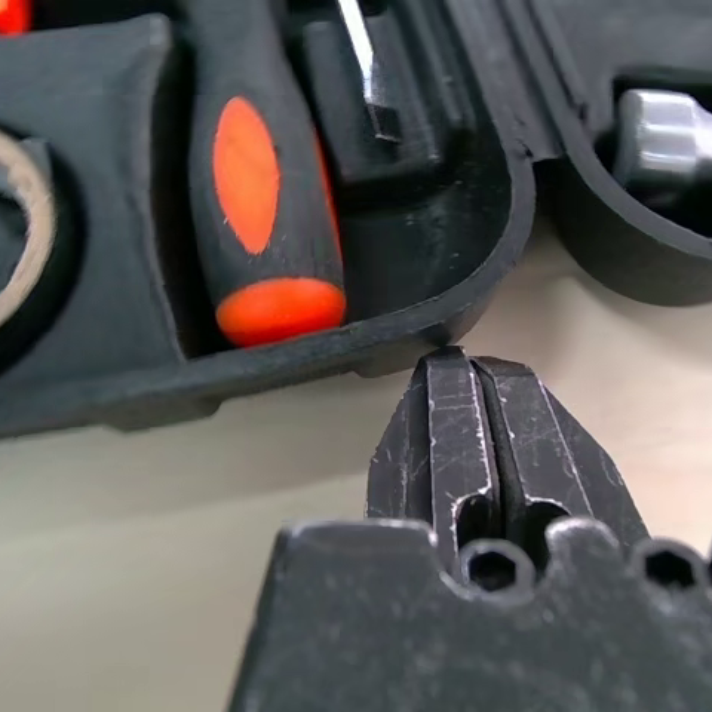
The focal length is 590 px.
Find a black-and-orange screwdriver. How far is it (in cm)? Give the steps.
Pixel: (261, 199)
Endpoints: (191, 177), (322, 158)
Size in the image = sqrt((322 - 191)^2 + (177 - 158)^2) = 132 px
True size: about 2.4 cm
Distance = focal length * true size / size in the image = 590 * 2.4 / 132 = 10.7 cm
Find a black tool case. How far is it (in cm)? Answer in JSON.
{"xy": [505, 88], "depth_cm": 11.9}
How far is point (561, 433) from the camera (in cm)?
7.3
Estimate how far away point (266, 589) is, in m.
0.050
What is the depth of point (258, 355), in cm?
9.1
